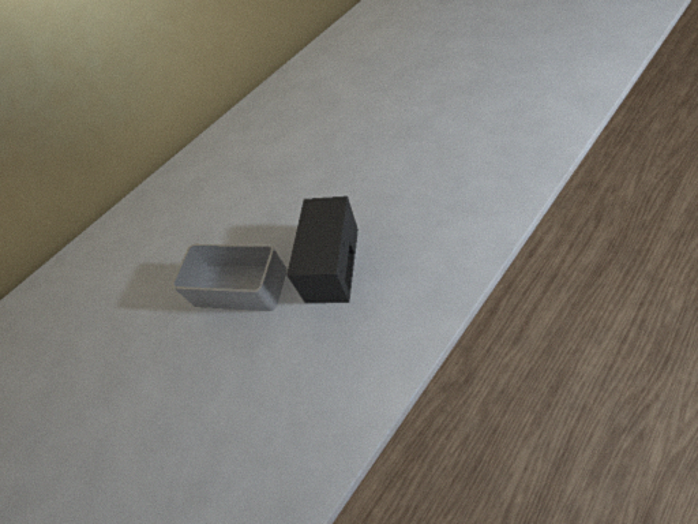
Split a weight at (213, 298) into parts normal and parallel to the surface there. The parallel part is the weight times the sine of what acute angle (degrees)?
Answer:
90
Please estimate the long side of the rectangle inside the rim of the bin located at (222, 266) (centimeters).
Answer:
14.3
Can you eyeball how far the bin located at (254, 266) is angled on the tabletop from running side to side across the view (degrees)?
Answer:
9
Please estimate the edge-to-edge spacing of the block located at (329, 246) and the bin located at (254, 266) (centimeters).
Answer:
4.1
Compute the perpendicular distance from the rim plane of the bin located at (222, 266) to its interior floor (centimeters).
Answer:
5.8
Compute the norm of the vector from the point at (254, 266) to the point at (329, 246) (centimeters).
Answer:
17.4
